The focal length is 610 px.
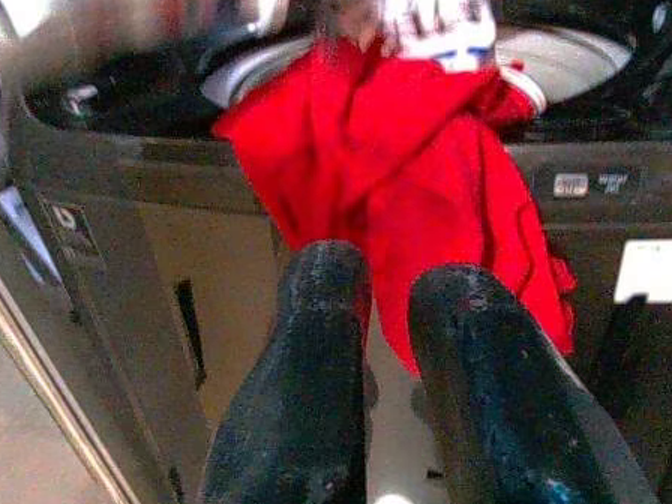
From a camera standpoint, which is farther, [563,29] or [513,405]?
[563,29]

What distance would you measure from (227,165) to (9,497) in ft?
1.528

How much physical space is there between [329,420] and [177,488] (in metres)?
0.792

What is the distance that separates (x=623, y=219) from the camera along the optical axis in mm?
354

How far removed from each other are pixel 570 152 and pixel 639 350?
156mm

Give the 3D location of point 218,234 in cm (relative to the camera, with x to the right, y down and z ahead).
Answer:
(-8.7, -1.3, 45.1)

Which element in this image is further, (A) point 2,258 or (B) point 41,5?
(A) point 2,258

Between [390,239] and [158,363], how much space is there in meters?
0.333

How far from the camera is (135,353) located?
1.970 feet

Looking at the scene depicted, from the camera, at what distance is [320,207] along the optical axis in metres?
0.375

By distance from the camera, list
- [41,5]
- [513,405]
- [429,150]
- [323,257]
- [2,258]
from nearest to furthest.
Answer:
[513,405] < [323,257] < [41,5] < [429,150] < [2,258]

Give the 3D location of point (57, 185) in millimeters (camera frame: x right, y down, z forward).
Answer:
(-221, -53, 484)

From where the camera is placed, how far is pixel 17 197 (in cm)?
51.3

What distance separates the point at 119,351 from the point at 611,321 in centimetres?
45.7

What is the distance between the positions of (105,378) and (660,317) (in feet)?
1.799

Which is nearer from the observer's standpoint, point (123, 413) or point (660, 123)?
point (660, 123)

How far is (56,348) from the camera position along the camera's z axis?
24.56 inches

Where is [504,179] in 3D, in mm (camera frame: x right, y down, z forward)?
(97, -42, 346)

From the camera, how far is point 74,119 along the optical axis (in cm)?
46.8

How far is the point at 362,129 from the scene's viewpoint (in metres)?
0.357

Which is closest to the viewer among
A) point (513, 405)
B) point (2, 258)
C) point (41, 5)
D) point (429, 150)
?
point (513, 405)

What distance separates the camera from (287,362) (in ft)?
0.227

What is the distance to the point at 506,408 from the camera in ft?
0.206
